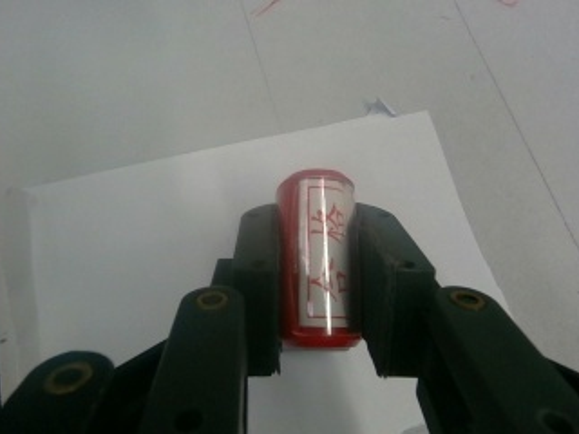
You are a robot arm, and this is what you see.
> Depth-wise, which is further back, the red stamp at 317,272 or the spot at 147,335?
spot at 147,335
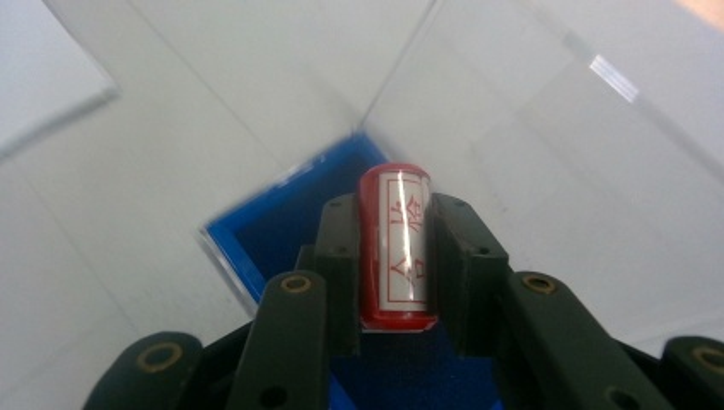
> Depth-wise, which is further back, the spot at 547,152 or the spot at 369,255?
spot at 547,152
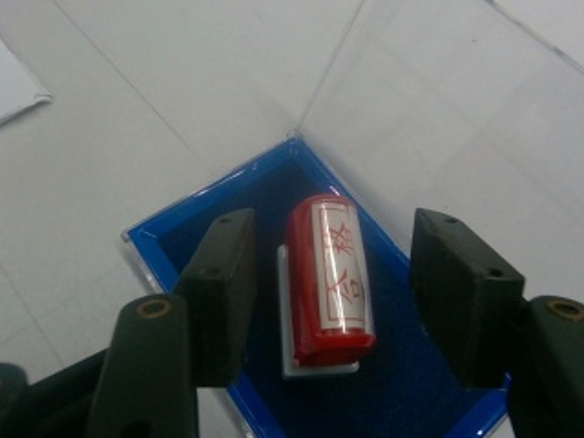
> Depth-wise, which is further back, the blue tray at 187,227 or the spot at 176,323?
blue tray at 187,227
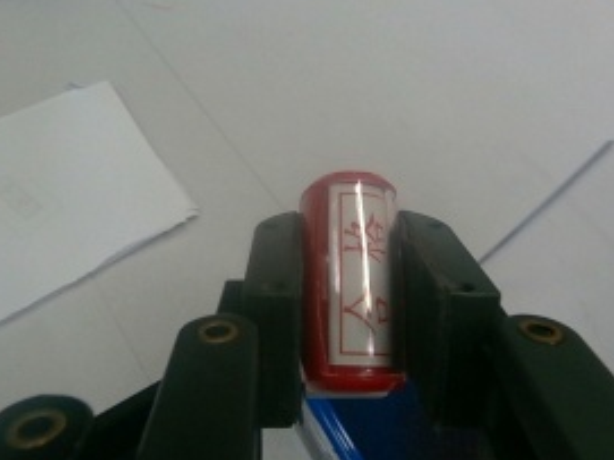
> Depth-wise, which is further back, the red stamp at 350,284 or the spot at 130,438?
red stamp at 350,284
